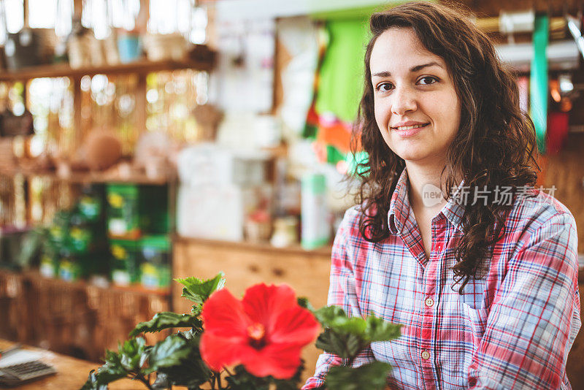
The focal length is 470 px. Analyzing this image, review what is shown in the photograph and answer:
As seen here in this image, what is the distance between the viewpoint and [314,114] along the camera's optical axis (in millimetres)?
2572

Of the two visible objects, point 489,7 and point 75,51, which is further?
point 75,51

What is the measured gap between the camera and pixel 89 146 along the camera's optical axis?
296 cm

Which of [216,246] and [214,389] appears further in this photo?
[216,246]

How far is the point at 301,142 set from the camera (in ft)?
8.68

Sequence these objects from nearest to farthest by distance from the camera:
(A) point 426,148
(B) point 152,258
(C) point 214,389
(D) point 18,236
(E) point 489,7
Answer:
(C) point 214,389
(A) point 426,148
(E) point 489,7
(B) point 152,258
(D) point 18,236

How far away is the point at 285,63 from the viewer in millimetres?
2703

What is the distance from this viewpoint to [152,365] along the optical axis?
60cm

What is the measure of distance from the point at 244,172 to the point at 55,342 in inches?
79.5

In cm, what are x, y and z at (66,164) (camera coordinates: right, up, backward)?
(-145, 20, -306)

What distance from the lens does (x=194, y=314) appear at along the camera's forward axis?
678 millimetres

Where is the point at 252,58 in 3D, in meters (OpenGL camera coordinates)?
(-0.23, 0.79, -2.76)

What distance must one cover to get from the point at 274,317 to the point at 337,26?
7.14ft

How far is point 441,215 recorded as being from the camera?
1065 millimetres

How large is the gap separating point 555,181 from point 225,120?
70.5 inches

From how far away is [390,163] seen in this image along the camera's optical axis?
127 centimetres

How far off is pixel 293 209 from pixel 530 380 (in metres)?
1.82

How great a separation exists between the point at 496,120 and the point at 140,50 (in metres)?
2.36

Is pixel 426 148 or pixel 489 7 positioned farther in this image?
pixel 489 7

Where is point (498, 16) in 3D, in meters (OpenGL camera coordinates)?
(0.96, 0.83, -2.19)

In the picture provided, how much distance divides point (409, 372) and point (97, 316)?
2923 millimetres

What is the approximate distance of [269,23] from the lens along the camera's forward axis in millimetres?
2697

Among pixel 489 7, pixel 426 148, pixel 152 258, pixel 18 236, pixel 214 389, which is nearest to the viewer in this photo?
pixel 214 389
